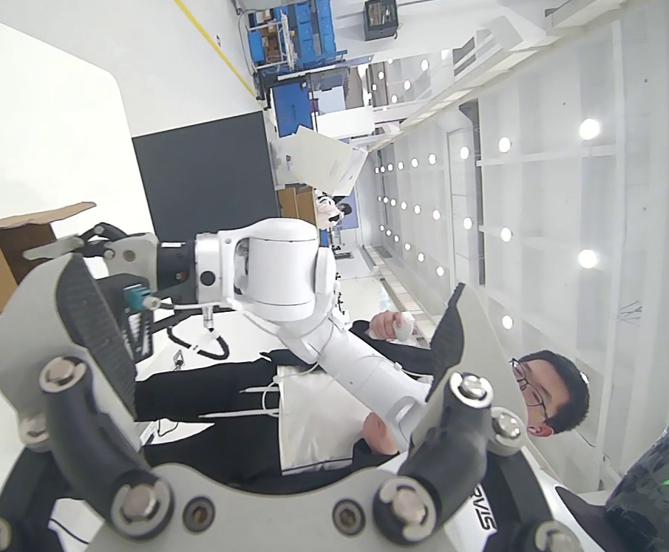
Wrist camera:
- Which is further off, the surface at (x=398, y=157) or the surface at (x=211, y=131)? Answer in a sentence.
- The surface at (x=398, y=157) lies farther out.
- How far is the surface at (x=331, y=187) from me, looking through this camera? Tell me briefly.
- Depth: 140 cm.
- Can you tell how far the surface at (x=194, y=98) is from the camera? Tell me briefly.
- Maybe 297 cm.
- I'm trying to figure out if the surface at (x=73, y=105) or the surface at (x=1, y=58) is closer to the camera. Which? Tell me briefly.
- Going with the surface at (x=1, y=58).
- What is the distance between the camera and the surface at (x=119, y=58)? Answer in a sentence.
- I'd estimate 179 cm.
- If you measured straight from the surface at (x=119, y=58) to the surface at (x=73, y=105) with a ruler, what would you get? Tell me briefly.
- About 177 cm apart.
- What's the straight distance from the surface at (x=211, y=131) over to the surface at (x=398, y=157)? Answer in a sentence.
- That's roughly 661 cm.
